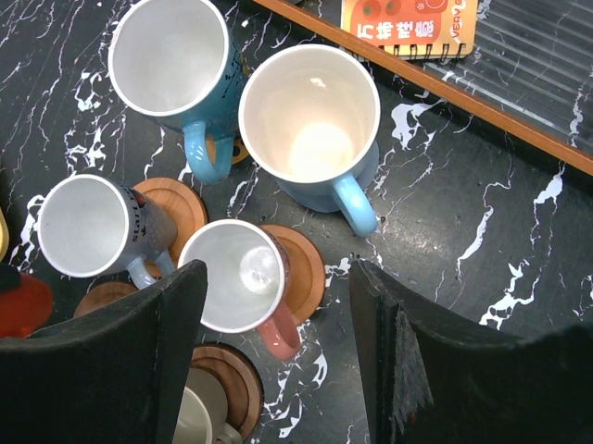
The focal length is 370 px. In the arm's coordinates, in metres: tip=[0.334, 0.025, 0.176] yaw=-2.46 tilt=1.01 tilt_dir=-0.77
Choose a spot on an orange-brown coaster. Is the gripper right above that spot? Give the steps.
Orange-brown coaster: pixel (306, 290)
Going straight down, the gripper lands at: (316, 267)
Gap right in the image ~ -0.009 m
Gap up in the image ~ -0.019 m
Image right, in the arm's axes = (cos(yaw), sin(yaw)) = (cos(-2.46), sin(-2.46)) = (-0.777, -0.630)
Image up, in the arm's axes = (-sin(yaw), cos(yaw)) = (0.630, -0.777)
Move = gap right * image right + gap up * image up = -0.009 * (-0.777, -0.630) + (-0.019) * (0.630, -0.777) = (-0.005, 0.020) m
Goal = tip + move = (0.334, 0.025) + (-0.005, 0.020) = (0.329, 0.045) m
Length of the move = sqrt((-0.005)**2 + 0.020**2) = 0.021 m
Lined up (within 0.02 m)? 0.021 >= 0.02, so no
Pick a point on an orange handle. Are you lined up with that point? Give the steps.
Orange handle: pixel (279, 332)
Going straight down, the gripper lands at: (316, 267)
Gap right in the image ~ -0.017 m
Gap up in the image ~ -0.042 m
Image right, in the arm's axes = (cos(yaw), sin(yaw)) = (cos(-2.46), sin(-2.46)) = (-0.777, -0.630)
Image up, in the arm's axes = (-sin(yaw), cos(yaw)) = (0.630, -0.777)
Move = gap right * image right + gap up * image up = -0.017 * (-0.777, -0.630) + (-0.042) * (0.630, -0.777) = (-0.013, 0.043) m
Goal = tip + move = (0.334, 0.025) + (-0.013, 0.043) = (0.321, 0.068) m
Length of the move = sqrt((-0.013)**2 + 0.043**2) = 0.045 m
Lined up (within 0.02 m)? 0.045 >= 0.02, so no
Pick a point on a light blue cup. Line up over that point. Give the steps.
Light blue cup: pixel (176, 64)
Going straight down, the gripper lands at: (316, 267)
Gap right in the image ~ -0.098 m
Gap up in the image ~ 0.153 m
Image right, in the arm's axes = (cos(yaw), sin(yaw)) = (cos(-2.46), sin(-2.46)) = (-0.777, -0.630)
Image up, in the arm's axes = (-sin(yaw), cos(yaw)) = (0.630, -0.777)
Move = gap right * image right + gap up * image up = -0.098 * (-0.777, -0.630) + 0.153 * (0.630, -0.777) = (0.173, -0.057) m
Goal = tip + move = (0.334, 0.025) + (0.173, -0.057) = (0.507, -0.032) m
Length of the move = sqrt(0.173**2 + (-0.057)**2) = 0.182 m
Lined up before the move (within 0.02 m)? 0.182 >= 0.02, so no
